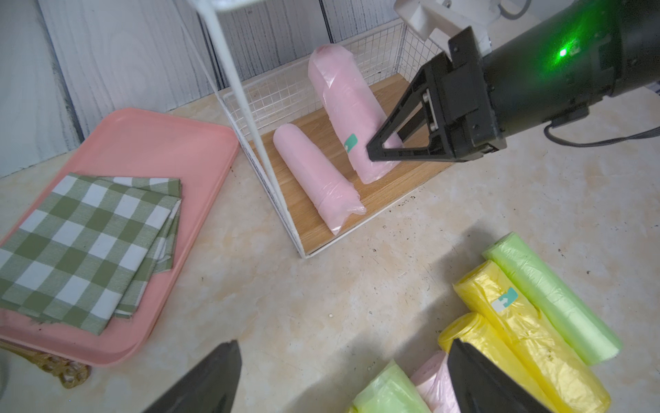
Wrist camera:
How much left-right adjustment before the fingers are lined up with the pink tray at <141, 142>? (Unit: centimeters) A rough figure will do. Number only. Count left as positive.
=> 29
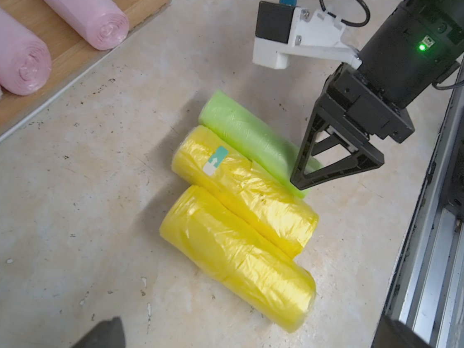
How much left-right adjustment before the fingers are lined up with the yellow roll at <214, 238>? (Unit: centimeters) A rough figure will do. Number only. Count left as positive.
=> 2
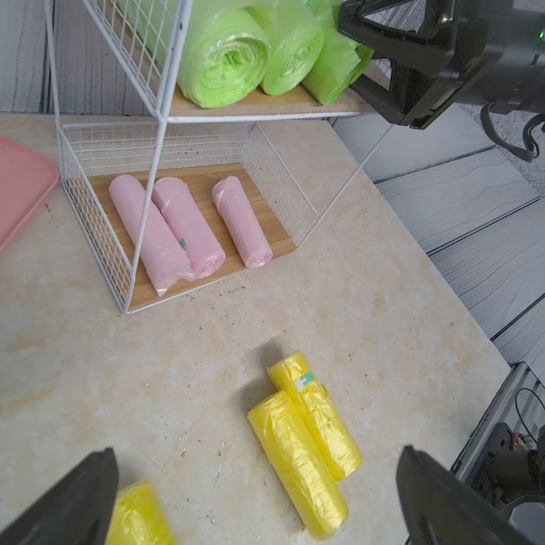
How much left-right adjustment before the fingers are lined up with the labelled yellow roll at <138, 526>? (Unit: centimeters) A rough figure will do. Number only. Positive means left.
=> 9
